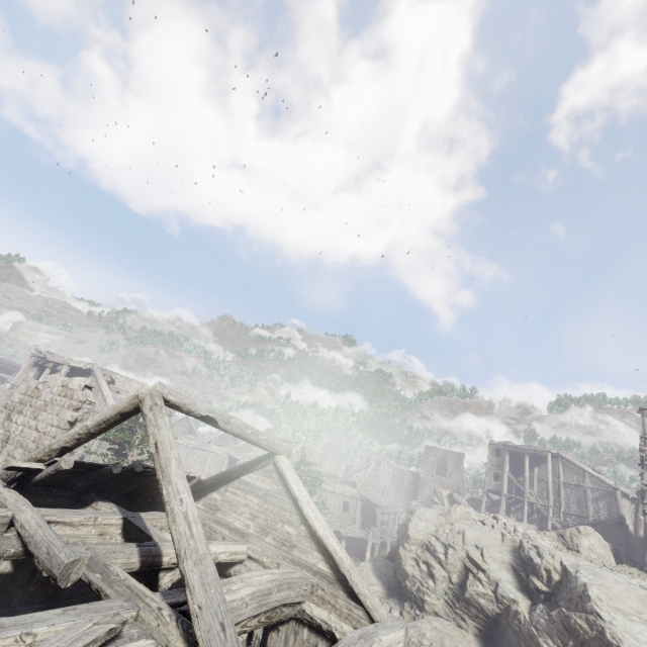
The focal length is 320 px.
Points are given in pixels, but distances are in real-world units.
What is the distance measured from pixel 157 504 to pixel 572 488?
40749 mm

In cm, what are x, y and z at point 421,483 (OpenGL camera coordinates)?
(1566, -2573, -5194)

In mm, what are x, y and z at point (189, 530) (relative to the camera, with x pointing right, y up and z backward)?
(-2010, -3103, -4855)

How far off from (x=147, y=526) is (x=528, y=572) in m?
14.5

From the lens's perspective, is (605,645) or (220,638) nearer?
(220,638)

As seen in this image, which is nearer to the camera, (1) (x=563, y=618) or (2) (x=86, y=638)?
(2) (x=86, y=638)

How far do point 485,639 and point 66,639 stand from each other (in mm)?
16077

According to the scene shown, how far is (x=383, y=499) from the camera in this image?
3350 cm

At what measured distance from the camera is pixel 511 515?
37.1m

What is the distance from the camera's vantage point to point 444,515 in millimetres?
17203

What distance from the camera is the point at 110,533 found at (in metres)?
7.96

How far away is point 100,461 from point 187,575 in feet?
80.7

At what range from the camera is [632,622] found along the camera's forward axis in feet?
32.7

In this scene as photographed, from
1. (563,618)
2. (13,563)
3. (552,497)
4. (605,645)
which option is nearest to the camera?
(13,563)

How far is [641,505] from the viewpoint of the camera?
79.4ft

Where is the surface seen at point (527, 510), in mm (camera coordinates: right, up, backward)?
(21685, -19855, -34438)

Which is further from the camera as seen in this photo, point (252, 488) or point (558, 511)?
point (558, 511)

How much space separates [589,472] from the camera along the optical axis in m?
33.3

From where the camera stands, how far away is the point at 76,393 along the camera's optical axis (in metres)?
10.8

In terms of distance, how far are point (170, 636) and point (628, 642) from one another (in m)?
12.9

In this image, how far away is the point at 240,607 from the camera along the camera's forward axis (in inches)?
232

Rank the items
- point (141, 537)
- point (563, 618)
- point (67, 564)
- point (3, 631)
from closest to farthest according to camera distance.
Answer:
point (3, 631) → point (67, 564) → point (141, 537) → point (563, 618)

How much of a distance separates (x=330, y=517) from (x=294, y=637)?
76.1 feet
